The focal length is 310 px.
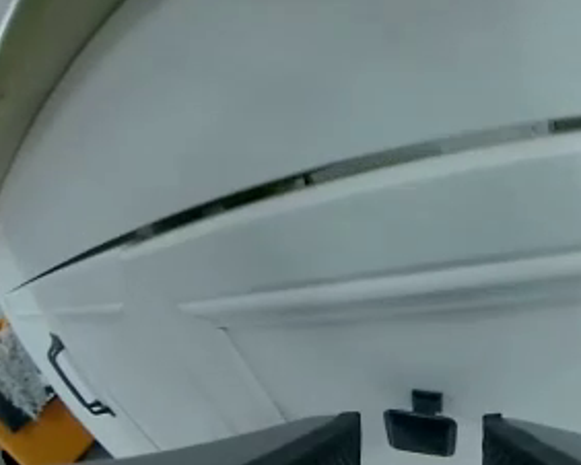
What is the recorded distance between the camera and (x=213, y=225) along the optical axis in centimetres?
12.4

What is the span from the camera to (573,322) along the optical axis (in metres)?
0.07

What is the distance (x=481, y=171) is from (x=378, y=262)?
4.1 cm

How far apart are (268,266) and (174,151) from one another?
0.06 metres

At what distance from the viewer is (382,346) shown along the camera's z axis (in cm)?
11.0

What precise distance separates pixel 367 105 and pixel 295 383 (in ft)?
0.42

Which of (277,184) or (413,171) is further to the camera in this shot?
(277,184)

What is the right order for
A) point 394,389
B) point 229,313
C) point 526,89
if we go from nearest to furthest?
point 526,89, point 394,389, point 229,313

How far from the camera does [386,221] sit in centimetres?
8.5

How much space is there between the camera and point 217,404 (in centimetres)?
19.2

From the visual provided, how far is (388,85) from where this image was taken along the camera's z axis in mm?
70

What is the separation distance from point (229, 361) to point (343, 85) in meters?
0.14

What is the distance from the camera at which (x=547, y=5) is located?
0.139 ft

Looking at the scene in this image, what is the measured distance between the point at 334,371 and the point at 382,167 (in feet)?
0.30

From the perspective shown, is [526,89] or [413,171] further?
[413,171]

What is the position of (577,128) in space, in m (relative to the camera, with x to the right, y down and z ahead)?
(0.065, -0.028, 0.051)

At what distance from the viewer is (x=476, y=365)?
92 mm

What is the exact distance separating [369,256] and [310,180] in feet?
0.10

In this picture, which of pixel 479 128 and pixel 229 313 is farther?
pixel 229 313

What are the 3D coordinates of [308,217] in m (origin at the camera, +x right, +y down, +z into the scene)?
(0.005, -0.005, 0.099)

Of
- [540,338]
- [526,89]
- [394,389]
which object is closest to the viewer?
[526,89]

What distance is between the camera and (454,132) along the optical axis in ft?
0.21

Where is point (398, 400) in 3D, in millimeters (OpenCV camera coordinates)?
(43, 74, 117)
